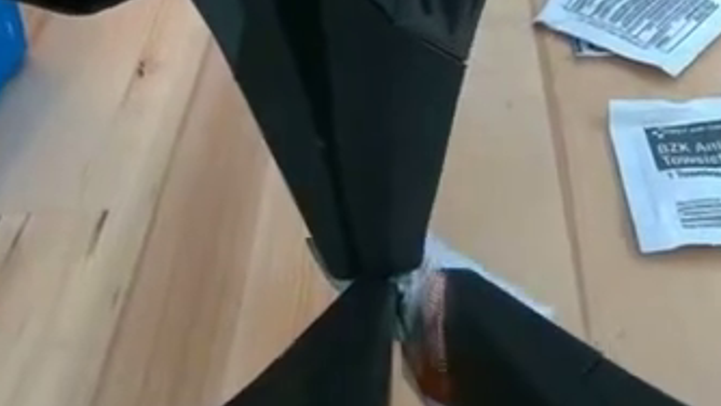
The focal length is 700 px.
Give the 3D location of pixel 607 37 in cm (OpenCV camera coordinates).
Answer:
(8.6, -5.7, 24.1)

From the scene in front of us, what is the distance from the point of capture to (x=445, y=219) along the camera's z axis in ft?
0.66

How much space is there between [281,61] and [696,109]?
0.15 m

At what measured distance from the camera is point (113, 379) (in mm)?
183

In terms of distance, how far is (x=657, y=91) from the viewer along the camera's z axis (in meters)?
0.22

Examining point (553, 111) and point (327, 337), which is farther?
point (553, 111)

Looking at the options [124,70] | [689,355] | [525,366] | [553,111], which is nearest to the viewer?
[525,366]

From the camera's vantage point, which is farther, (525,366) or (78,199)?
(78,199)

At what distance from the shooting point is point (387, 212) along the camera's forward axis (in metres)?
0.11

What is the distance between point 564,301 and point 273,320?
0.250ft

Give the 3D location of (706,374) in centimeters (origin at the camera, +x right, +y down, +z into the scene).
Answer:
(8.0, 3.9, 16.1)

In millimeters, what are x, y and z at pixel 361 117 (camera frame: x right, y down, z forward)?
(0, -13, 109)

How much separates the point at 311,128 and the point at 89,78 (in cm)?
19.3

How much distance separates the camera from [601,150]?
0.690ft

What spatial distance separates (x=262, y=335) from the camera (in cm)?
18.5

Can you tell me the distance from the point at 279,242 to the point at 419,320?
97 millimetres

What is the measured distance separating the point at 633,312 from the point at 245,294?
0.10m

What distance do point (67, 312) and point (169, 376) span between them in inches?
1.62

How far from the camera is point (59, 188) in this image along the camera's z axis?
0.764 feet

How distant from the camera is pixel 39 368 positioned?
0.19 meters

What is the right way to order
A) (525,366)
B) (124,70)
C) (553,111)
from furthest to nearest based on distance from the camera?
(124,70), (553,111), (525,366)

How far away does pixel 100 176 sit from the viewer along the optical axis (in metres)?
0.23

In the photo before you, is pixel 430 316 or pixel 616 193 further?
pixel 616 193
